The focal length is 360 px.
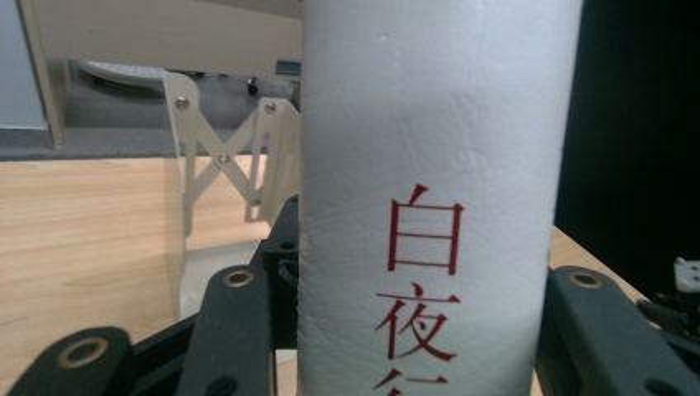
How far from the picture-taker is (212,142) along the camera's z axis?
294 millimetres

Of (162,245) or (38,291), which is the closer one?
(38,291)

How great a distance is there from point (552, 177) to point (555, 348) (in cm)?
3.4

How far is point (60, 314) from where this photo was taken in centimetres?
26.3

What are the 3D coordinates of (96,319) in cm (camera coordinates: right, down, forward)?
(-19.1, 9.1, 26.8)

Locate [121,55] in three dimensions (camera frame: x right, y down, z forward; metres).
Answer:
(-0.791, -0.495, 1.227)

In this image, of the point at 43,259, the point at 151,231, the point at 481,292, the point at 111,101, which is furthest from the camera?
the point at 111,101

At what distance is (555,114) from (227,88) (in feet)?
7.467

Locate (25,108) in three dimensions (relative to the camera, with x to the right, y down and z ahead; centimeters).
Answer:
(-107.1, -29.8, 117.4)

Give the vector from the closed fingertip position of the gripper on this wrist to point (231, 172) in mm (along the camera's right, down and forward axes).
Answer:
(-114, -30, 204)

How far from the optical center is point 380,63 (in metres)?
0.054

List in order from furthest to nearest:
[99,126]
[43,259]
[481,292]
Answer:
[99,126] → [43,259] → [481,292]

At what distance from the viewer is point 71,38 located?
1129 millimetres

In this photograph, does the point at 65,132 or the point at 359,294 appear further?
the point at 65,132

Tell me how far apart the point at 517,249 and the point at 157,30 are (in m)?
1.493

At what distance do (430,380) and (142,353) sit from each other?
5.2 cm

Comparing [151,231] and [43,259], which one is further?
[151,231]

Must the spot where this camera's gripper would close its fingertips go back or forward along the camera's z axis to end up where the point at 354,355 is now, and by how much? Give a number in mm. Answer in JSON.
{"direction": "back", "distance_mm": 48}

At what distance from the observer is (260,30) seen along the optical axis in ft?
4.675

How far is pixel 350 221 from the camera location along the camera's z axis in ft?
0.198

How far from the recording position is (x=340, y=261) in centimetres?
6.2

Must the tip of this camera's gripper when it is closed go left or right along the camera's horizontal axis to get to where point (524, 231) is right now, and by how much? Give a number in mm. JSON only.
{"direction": "right", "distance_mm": 19}

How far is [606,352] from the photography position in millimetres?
54

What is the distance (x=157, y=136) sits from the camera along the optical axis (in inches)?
57.84

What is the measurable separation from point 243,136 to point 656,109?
0.706m

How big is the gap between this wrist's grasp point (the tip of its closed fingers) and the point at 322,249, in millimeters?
52

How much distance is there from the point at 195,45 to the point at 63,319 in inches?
51.75
